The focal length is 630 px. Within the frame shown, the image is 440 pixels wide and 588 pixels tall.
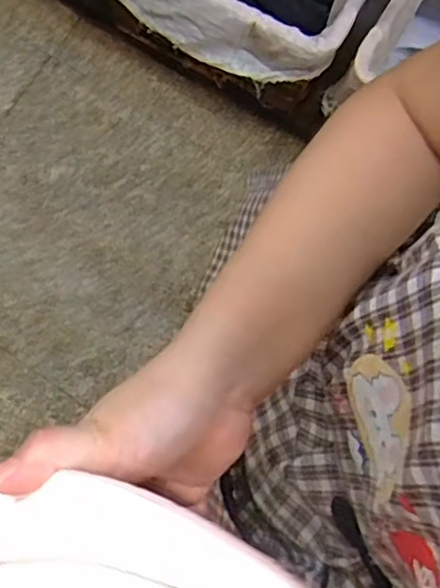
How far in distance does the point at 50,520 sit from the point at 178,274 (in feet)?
3.623

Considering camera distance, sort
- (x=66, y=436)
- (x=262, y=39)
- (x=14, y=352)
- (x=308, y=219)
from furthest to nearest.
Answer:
(x=14, y=352)
(x=262, y=39)
(x=308, y=219)
(x=66, y=436)

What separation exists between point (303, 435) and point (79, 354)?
932mm

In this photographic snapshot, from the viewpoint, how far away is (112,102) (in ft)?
4.587

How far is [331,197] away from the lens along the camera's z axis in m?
0.343

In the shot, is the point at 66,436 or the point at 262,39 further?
the point at 262,39

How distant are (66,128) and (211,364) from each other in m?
1.211

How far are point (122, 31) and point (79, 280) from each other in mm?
581

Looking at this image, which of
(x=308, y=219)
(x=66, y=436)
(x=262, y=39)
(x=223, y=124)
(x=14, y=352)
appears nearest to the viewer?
(x=66, y=436)

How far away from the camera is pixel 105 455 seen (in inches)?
10.70

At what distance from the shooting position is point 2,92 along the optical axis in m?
1.357

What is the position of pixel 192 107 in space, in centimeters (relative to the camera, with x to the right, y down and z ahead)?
(-6.3, -43.9, 143.7)

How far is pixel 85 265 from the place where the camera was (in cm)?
134.3

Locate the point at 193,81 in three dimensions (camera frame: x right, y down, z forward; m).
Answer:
(-0.061, -0.506, 1.445)

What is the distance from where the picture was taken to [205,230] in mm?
1393

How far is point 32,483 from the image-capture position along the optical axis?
0.267m

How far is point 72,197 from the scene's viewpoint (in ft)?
4.544

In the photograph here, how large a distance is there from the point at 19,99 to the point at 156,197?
39.4 centimetres

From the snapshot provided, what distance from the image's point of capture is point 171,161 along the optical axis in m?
1.411

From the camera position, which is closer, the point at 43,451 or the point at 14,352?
the point at 43,451

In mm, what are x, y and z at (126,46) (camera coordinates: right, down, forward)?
(-219, -591, 1421)

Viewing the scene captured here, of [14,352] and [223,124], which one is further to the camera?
[223,124]

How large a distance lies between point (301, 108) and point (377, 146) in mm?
968
